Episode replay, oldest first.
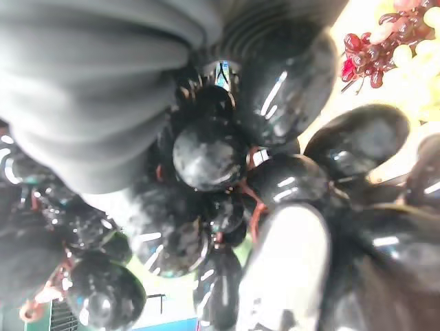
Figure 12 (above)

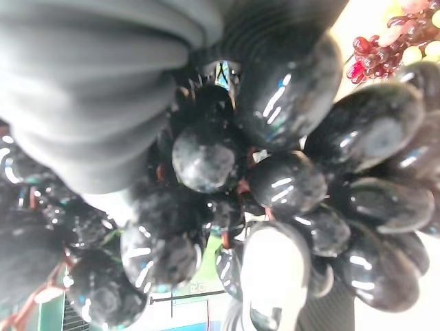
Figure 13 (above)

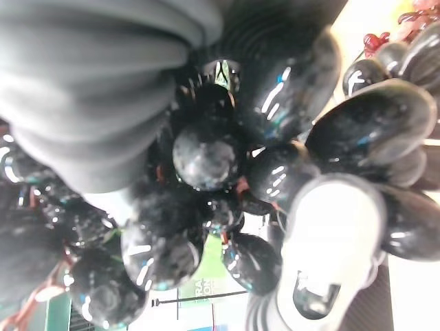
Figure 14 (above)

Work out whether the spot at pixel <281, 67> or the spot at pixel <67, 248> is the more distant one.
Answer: spot at pixel <67, 248>
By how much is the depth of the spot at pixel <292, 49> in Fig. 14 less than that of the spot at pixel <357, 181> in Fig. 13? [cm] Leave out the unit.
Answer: 2.1
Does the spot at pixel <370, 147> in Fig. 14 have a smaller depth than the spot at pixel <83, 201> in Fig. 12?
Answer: yes
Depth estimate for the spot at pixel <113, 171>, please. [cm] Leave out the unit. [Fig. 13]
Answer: 6.5
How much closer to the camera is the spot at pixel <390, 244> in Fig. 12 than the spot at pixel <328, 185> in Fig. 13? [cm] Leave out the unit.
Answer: 2.0
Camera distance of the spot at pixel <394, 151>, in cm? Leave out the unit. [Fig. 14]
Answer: 6.5
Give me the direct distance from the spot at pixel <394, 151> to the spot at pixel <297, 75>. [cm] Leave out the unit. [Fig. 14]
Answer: 3.7
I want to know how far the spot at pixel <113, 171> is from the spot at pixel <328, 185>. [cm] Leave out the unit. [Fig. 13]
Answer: 7.7
